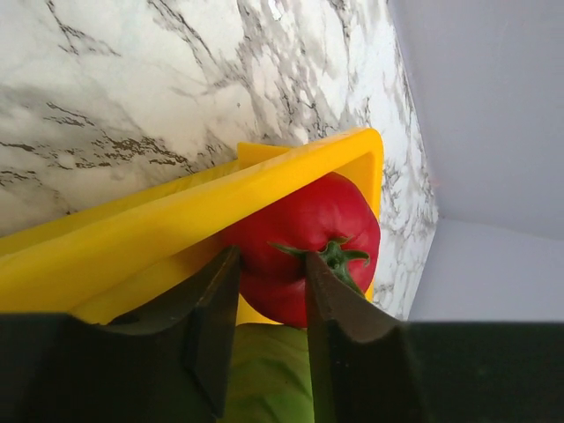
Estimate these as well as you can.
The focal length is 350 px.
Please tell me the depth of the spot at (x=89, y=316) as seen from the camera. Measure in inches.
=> Roughly 5.0 inches.
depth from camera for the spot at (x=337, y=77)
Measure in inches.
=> Roughly 10.1 inches.
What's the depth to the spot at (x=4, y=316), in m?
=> Roughly 0.034 meters.
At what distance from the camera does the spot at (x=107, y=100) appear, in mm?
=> Roughly 126 millimeters.
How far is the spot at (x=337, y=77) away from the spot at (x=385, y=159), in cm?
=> Roughly 14.4 centimeters.
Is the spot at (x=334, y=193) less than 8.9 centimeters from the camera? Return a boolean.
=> False
